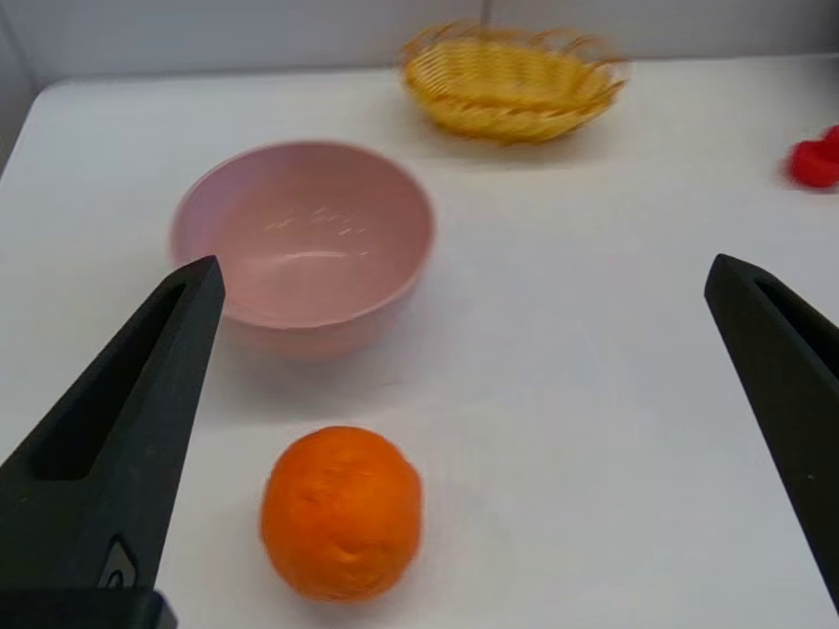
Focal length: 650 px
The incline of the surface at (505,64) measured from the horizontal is 49 degrees.
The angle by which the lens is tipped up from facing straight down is 38 degrees.
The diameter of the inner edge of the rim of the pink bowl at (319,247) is 14.5 cm.
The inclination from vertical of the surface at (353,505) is 73 degrees.
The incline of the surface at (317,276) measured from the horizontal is 7 degrees.
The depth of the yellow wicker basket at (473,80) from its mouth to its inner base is 3.4 cm.
